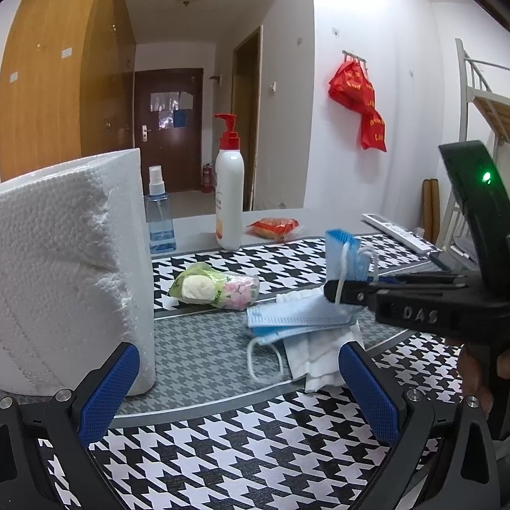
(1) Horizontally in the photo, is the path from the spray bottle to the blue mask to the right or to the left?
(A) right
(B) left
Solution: A
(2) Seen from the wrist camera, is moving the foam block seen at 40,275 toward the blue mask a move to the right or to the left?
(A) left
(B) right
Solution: B
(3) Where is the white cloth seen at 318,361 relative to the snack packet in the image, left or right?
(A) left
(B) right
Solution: B
